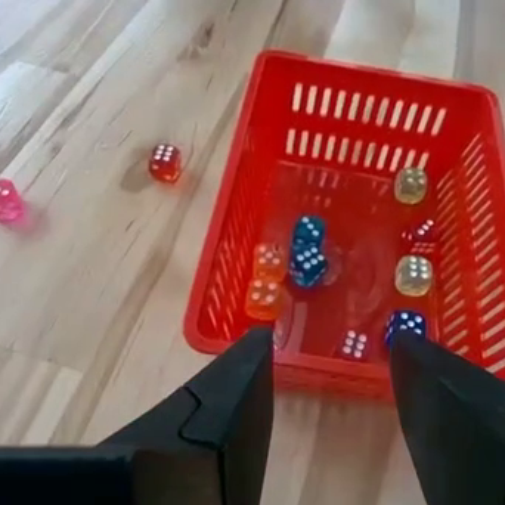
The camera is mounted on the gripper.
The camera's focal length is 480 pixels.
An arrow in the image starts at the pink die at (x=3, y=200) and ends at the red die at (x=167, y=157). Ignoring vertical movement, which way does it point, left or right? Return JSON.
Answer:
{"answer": "right"}
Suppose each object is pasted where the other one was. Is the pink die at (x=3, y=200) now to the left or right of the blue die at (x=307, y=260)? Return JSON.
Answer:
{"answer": "right"}
